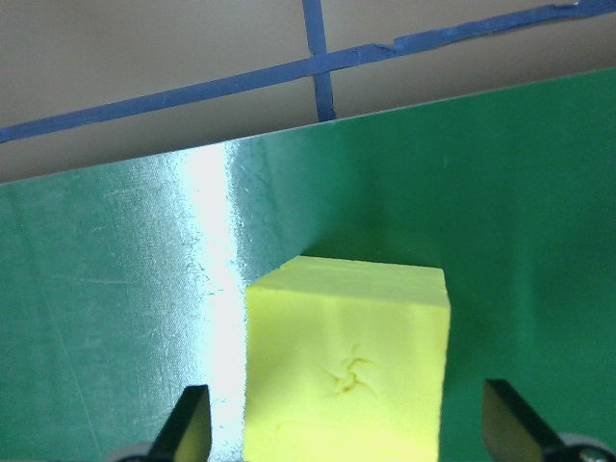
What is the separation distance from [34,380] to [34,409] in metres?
0.017

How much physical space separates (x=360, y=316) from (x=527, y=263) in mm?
84

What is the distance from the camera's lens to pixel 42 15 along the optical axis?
0.949 ft

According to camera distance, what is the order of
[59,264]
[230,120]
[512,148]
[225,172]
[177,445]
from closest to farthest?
[177,445]
[512,148]
[225,172]
[59,264]
[230,120]

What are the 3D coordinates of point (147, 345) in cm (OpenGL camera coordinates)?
(-8.2, -5.7, -22.2)

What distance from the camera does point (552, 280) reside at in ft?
0.573

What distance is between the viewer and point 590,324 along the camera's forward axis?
173mm

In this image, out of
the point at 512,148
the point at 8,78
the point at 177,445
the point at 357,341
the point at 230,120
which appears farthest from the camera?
the point at 8,78

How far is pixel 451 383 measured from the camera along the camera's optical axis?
0.188 metres

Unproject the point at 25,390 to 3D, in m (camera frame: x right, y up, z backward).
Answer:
(-0.157, -0.088, -0.243)

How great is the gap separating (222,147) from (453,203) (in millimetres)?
102

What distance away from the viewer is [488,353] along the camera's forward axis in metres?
0.184

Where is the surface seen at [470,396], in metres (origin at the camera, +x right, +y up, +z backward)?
(0.066, -0.070, -0.187)

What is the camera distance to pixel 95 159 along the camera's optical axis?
0.294 m

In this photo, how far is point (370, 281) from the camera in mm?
156

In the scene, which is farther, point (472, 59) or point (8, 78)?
point (8, 78)

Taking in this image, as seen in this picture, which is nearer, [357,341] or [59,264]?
[357,341]

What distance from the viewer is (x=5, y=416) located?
0.811ft

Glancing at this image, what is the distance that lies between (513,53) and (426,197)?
0.107m

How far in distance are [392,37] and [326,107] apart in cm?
5.1

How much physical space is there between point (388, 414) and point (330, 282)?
0.045 meters

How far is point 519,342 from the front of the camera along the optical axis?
0.591 ft

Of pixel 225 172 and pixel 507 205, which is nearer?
pixel 507 205
